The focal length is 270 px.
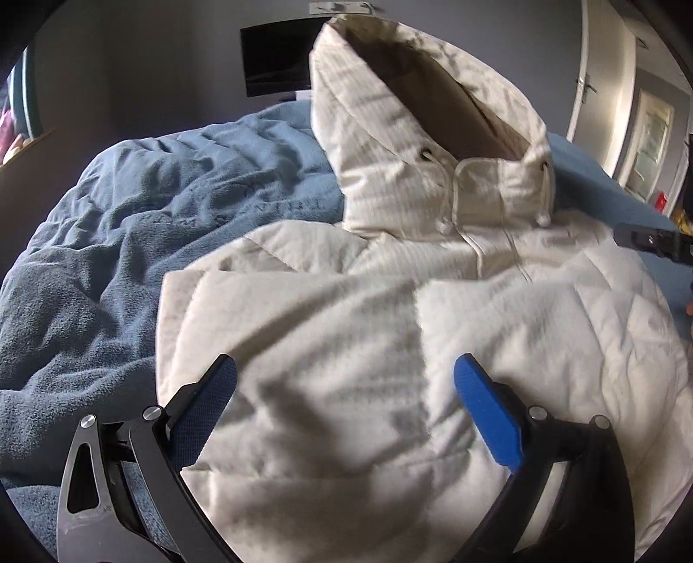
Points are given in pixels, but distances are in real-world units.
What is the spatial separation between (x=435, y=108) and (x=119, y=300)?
1.288ft

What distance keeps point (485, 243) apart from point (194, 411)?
24.1 centimetres

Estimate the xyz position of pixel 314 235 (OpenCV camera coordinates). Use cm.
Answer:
(-2.6, -3.9, 21.5)

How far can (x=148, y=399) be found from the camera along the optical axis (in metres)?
0.13

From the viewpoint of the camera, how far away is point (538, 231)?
22.6cm

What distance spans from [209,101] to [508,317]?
1868 millimetres

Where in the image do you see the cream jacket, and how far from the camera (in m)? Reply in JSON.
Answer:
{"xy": [389, 328], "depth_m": 0.130}

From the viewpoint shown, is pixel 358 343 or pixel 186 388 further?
pixel 358 343

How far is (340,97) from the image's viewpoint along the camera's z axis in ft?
0.66

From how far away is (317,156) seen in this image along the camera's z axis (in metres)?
0.36

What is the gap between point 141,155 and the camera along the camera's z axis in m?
0.37

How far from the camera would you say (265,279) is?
0.15m

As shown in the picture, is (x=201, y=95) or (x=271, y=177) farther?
(x=201, y=95)

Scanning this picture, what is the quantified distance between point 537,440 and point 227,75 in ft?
6.07

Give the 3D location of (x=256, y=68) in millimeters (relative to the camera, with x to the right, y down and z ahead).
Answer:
(-481, -1158, 1027)

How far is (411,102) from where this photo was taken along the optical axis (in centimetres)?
25.4

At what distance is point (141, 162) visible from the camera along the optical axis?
344 millimetres

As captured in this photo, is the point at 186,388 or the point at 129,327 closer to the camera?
the point at 186,388
